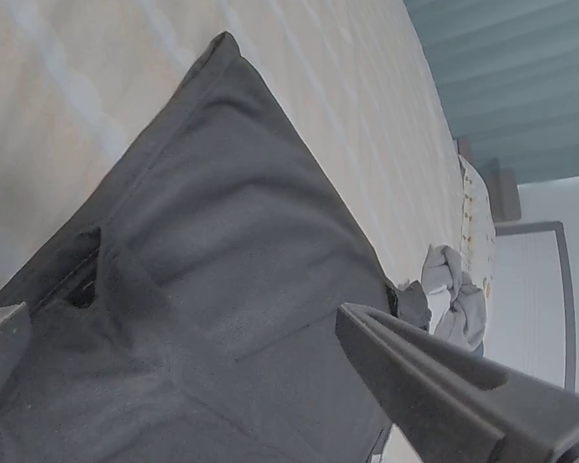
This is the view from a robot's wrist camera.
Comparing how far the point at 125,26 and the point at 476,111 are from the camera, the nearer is the point at 125,26.
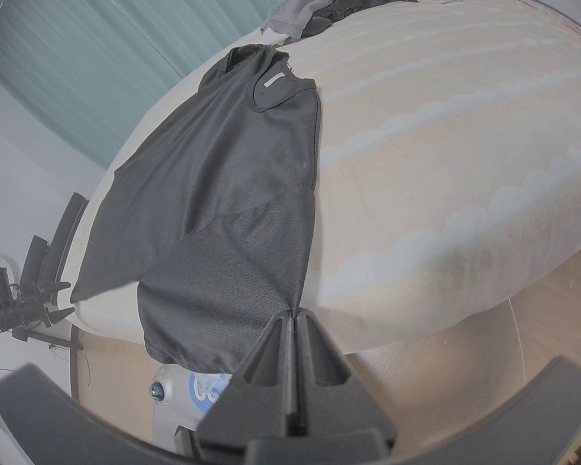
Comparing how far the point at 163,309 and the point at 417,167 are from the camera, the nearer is the point at 417,167.
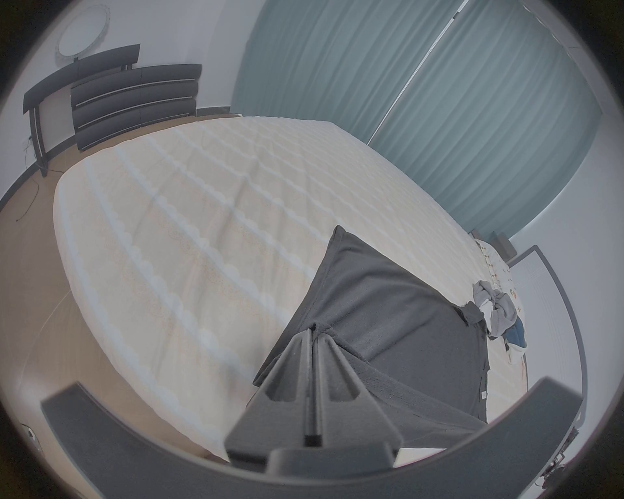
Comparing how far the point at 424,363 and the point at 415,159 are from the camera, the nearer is the point at 424,363.
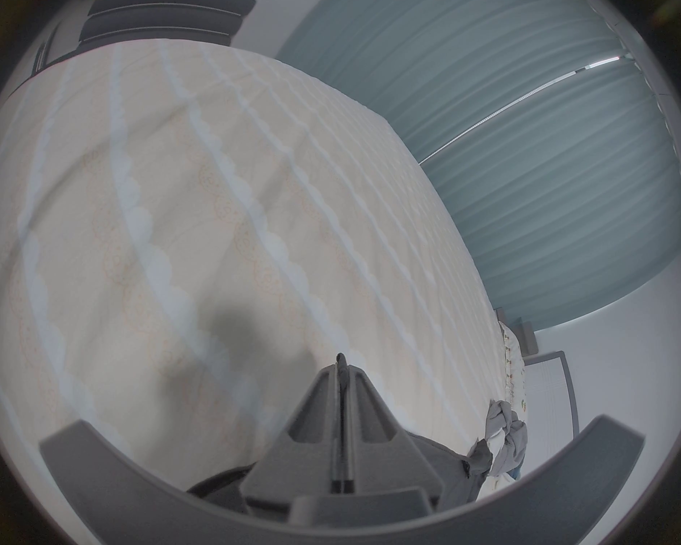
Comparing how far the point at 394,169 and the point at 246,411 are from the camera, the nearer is the point at 246,411.
